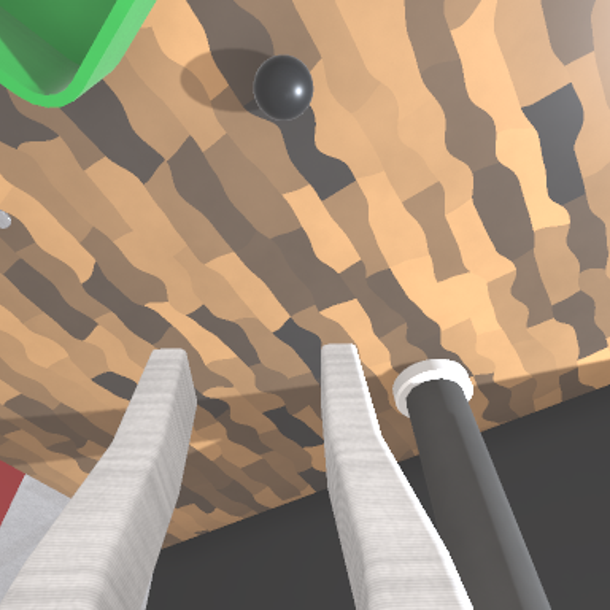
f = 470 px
> How far is point (156, 308) from the end effector fingertips? [centimetres] Round it.
39 centimetres
> How far in front of the tool tip does the ball sit along the gripper's pointing direction, ignoring sideways offset? [centimetres] Round it.
26 centimetres
> how far do I still have to push forward to be even with point (100, 259)
[centimetres] Round it.
30 centimetres
